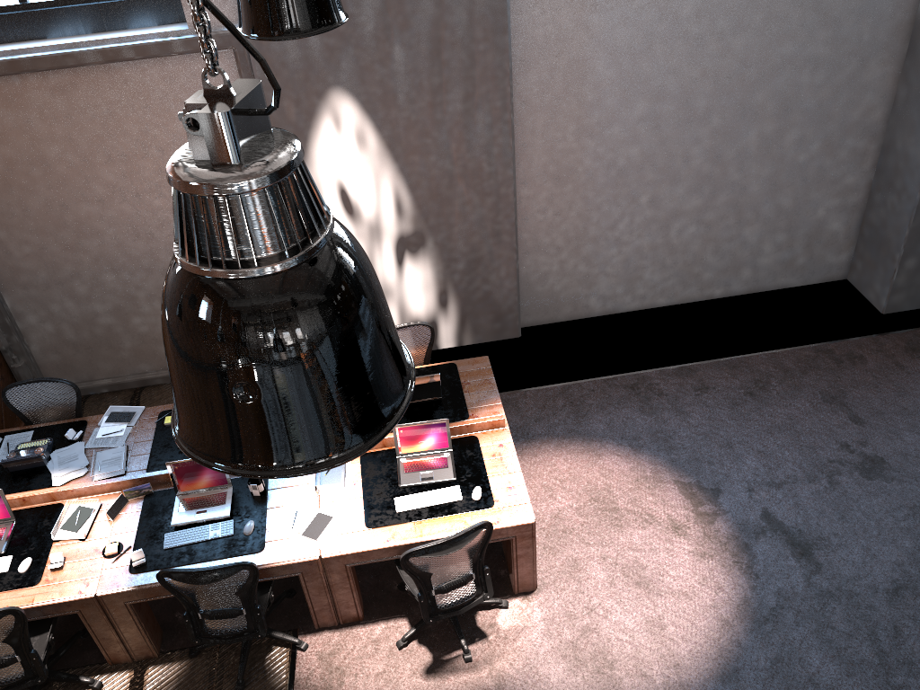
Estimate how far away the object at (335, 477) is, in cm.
545.9
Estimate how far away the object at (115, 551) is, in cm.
510.5
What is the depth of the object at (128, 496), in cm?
540.9
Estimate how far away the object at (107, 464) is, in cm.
573.5
